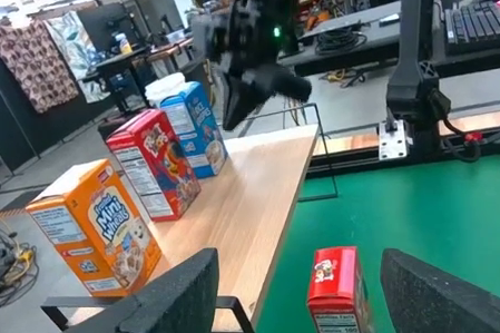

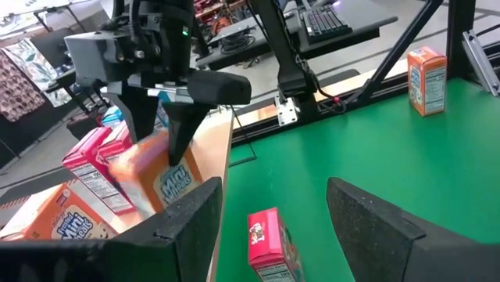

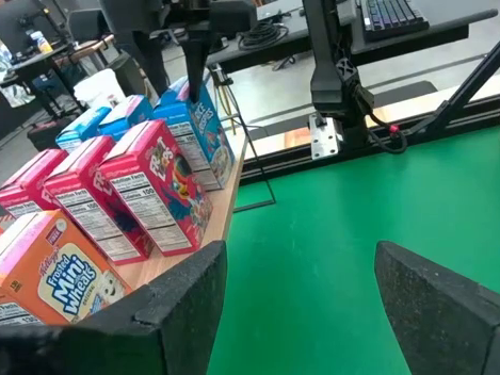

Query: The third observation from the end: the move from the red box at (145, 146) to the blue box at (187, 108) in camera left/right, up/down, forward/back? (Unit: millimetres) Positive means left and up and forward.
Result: -32, 62, 74
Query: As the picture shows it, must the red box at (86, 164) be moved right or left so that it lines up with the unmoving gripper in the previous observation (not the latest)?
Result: right
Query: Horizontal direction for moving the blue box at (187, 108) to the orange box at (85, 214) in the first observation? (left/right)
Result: left
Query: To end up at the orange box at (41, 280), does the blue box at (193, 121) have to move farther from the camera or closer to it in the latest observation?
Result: closer
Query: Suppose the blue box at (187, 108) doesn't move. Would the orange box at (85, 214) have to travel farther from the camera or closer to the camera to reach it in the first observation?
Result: farther
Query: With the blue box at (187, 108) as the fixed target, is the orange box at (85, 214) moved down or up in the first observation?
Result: up
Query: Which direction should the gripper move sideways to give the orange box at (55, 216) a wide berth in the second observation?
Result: right
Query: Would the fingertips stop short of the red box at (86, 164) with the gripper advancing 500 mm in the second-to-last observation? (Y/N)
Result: N.
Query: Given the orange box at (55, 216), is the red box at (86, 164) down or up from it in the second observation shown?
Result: up
